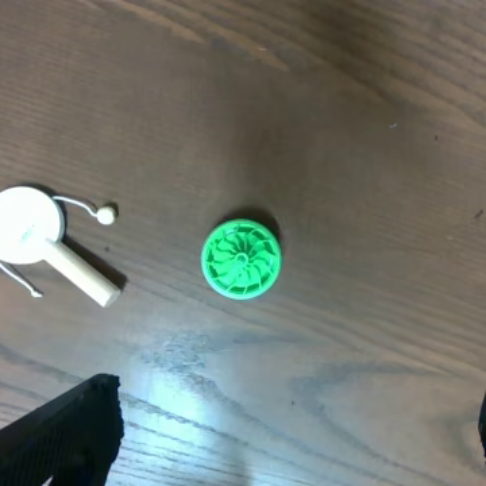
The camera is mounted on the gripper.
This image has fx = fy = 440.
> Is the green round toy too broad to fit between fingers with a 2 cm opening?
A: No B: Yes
B
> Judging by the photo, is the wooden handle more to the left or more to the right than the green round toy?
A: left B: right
A
